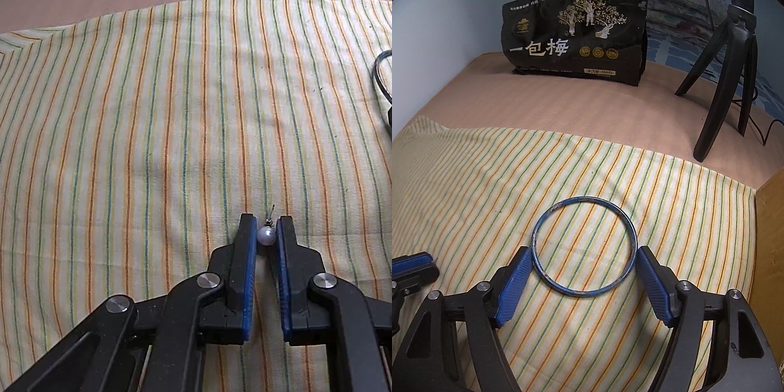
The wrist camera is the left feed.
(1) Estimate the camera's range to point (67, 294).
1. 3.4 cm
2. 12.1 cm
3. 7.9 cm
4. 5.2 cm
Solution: 2.
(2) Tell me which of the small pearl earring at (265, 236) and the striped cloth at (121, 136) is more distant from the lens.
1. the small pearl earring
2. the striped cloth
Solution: 2.
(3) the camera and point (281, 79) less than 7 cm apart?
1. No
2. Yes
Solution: 1.
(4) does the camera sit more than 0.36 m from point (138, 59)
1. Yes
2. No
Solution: 2.
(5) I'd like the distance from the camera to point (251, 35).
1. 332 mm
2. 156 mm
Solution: 2.
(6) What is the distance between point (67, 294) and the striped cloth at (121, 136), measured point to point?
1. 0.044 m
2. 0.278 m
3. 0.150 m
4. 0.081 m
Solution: 4.
